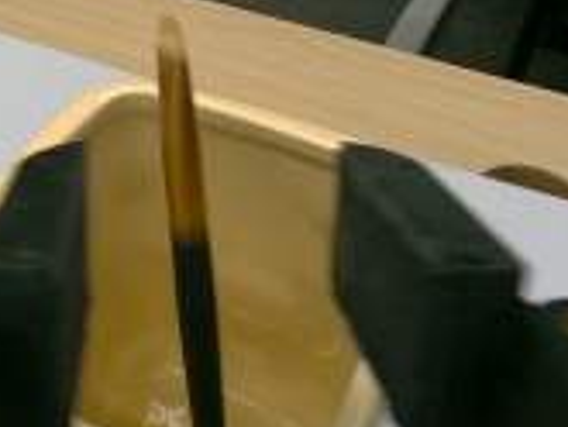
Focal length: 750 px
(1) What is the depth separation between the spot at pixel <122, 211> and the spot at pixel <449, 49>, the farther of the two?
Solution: 130.7 centimeters.
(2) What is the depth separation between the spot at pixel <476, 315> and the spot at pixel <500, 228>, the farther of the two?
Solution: 21.8 centimeters.
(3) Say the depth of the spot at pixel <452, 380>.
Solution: 8.0 centimeters.
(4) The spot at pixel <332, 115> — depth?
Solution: 36.8 centimeters.
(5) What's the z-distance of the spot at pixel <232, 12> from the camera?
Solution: 42.4 centimeters.
